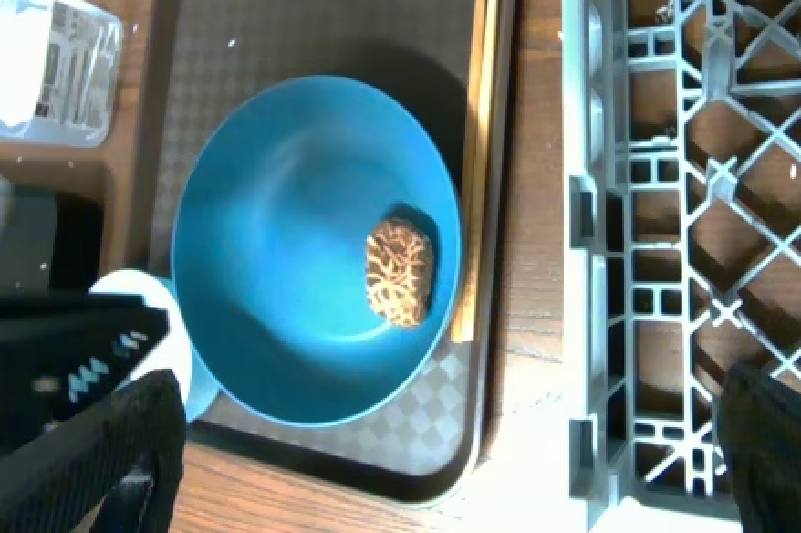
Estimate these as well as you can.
What is the forward (approach-axis) distance from the jaw tips to the plate at [289, 271]? Reply in plain English.

27.2 cm ahead.

What's the left-right separation from the fingertips to the plate at [289, 271]? Reply in plain English.

Probably 11.5 cm to the left.

